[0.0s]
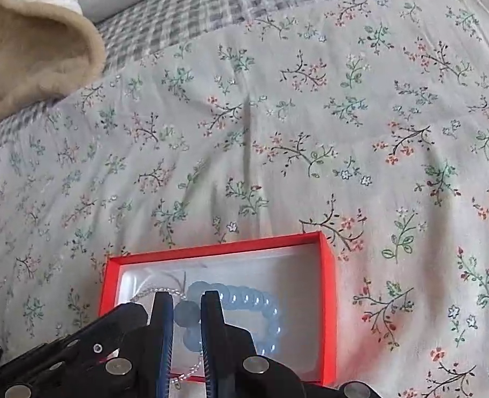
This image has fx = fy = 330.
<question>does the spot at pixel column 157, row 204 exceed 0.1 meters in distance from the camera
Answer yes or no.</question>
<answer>yes</answer>
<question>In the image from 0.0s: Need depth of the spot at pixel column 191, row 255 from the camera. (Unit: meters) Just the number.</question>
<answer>0.242</answer>
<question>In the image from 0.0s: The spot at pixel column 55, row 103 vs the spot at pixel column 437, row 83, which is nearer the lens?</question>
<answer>spot at pixel column 437, row 83</answer>
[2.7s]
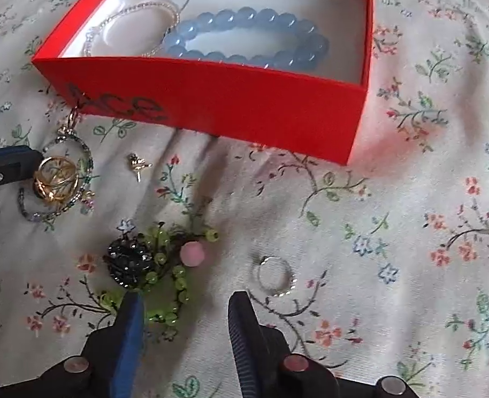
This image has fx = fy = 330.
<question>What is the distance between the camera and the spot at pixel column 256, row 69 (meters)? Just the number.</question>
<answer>0.121</answer>
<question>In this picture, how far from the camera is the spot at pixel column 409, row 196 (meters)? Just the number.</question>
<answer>0.149</answer>
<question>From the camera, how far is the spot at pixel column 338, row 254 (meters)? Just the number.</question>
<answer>0.144</answer>
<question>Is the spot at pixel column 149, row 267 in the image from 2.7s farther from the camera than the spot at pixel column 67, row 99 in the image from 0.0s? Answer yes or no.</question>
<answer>no</answer>
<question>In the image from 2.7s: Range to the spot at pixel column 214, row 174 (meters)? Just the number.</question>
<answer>0.170</answer>
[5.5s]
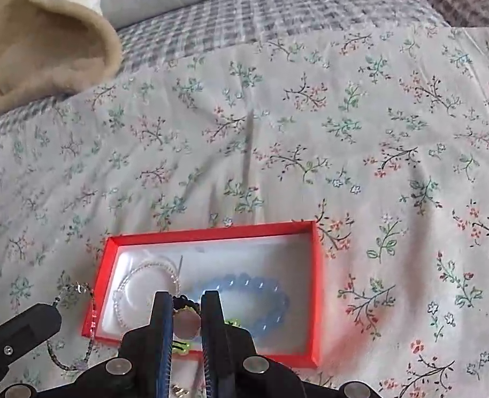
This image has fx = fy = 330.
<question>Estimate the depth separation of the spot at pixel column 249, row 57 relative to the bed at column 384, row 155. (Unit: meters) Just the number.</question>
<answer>0.120</answer>
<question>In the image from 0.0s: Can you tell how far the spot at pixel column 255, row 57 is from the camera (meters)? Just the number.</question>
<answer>0.377</answer>
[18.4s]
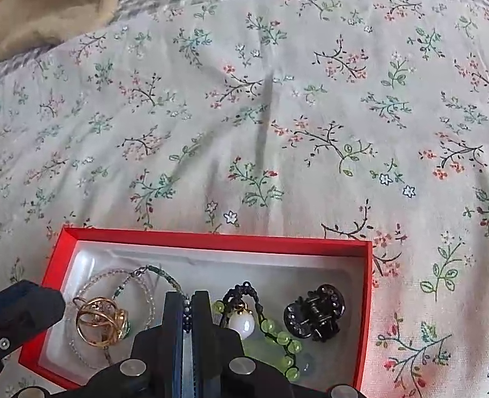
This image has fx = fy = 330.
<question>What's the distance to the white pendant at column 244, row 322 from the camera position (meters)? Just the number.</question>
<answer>0.130</answer>
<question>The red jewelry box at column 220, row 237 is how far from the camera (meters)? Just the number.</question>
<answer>0.156</answer>
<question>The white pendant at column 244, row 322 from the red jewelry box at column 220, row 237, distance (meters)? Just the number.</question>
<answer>0.043</answer>
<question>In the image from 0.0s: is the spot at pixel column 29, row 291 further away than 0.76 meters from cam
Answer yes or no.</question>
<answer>no</answer>
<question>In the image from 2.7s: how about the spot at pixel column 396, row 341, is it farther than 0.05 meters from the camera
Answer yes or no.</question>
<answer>yes</answer>
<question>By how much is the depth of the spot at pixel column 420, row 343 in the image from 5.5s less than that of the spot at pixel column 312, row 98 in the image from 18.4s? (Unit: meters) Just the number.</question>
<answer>0.087</answer>
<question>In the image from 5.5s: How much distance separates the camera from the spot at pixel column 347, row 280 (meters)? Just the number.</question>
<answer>0.249</answer>
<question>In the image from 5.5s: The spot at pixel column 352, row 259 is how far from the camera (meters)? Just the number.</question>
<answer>0.257</answer>
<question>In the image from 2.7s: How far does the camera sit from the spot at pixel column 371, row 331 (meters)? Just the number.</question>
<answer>0.129</answer>
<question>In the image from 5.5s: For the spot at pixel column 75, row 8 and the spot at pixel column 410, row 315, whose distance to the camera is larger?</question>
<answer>spot at pixel column 75, row 8</answer>
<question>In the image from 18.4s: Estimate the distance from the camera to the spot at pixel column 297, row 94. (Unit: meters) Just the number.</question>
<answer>0.292</answer>
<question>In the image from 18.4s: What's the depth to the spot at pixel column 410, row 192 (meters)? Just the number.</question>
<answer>0.202</answer>
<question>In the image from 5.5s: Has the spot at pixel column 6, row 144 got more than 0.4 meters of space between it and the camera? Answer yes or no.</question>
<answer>yes</answer>
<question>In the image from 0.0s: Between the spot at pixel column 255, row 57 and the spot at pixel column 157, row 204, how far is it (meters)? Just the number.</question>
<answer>0.213</answer>
